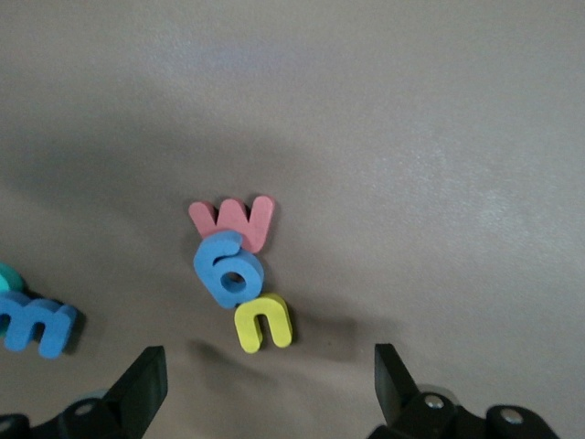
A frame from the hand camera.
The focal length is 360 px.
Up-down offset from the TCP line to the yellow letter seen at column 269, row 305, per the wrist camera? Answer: You need 2.3 cm up.
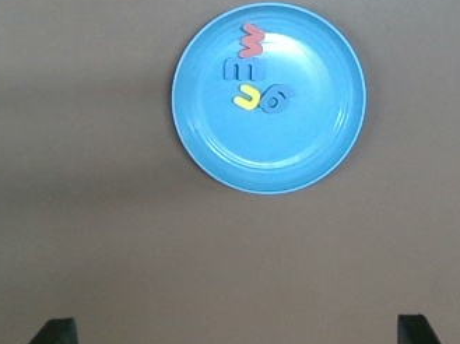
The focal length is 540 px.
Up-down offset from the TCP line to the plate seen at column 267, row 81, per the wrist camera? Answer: You need 5.9 cm up.
